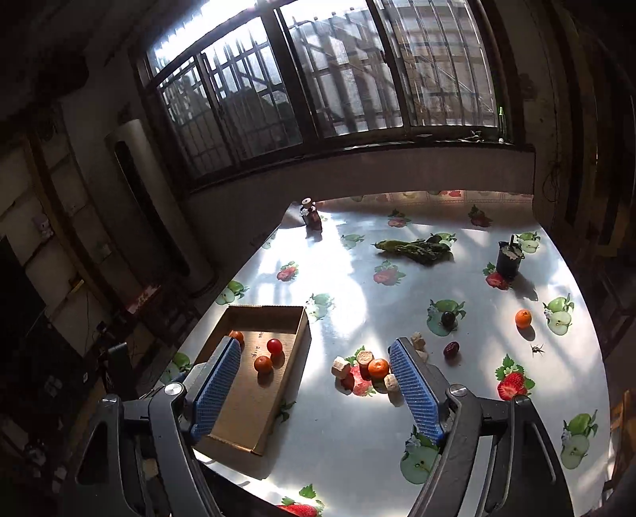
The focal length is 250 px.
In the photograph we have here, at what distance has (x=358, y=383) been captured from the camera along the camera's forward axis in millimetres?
359

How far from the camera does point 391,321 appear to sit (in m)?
0.435

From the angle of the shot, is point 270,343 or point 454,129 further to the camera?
point 454,129

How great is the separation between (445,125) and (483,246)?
0.983 metres

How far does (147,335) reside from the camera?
151.6cm

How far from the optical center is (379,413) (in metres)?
0.308

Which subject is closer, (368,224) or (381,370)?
(381,370)

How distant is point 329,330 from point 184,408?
0.407 metres

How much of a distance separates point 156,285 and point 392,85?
196.9 cm

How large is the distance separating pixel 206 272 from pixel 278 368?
195.3 cm

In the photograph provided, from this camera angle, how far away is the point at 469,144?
946 millimetres

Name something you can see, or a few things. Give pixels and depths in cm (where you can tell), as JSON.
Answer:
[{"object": "glossy fruit-printed tablecloth", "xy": [358, 437], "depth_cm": 28.8}, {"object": "dark red jujube", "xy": [450, 348], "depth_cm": 33.3}, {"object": "dark plum-like fruit", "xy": [448, 317], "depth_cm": 38.0}, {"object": "lone tangerine", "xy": [522, 317]}]

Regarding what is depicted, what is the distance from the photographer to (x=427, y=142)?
1052 millimetres

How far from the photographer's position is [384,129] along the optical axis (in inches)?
47.29

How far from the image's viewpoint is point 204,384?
0.261 feet

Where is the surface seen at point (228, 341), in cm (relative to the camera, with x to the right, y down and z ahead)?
(-3.9, 3.1, 10.5)

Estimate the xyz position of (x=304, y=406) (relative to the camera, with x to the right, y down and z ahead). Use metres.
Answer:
(-0.015, 0.211, 0.350)

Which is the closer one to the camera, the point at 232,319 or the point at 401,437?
the point at 401,437
